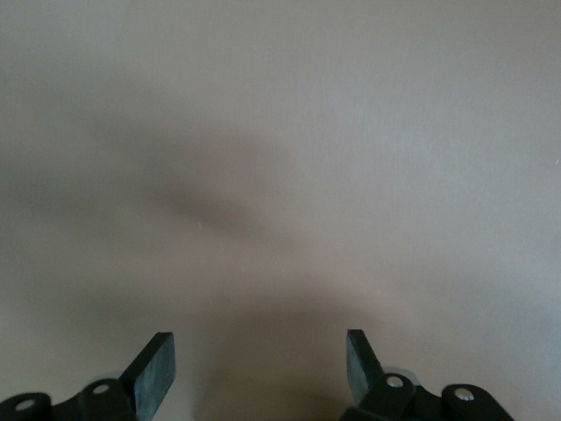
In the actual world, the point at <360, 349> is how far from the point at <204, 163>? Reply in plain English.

Just about 24.8 centimeters.

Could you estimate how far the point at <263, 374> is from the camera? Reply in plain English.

Roughly 39.4 centimeters from the viewpoint.

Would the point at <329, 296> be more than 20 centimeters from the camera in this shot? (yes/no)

yes

